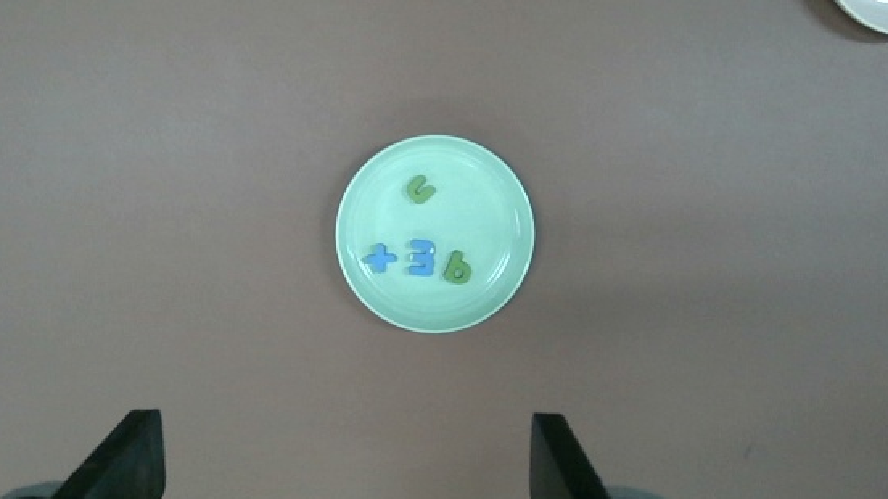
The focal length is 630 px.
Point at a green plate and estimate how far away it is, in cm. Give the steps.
Location: (486, 198)
Opposite edges: (335, 235), (534, 235)
Apparent size = 534 - 335 = 199 px
Physical size ≈ 20.1 cm
Distance = focal length * physical size / apparent size = 630 * 20.1 / 199 = 63.6 cm
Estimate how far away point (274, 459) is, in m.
0.672
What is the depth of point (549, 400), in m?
0.669
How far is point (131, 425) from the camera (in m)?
0.140
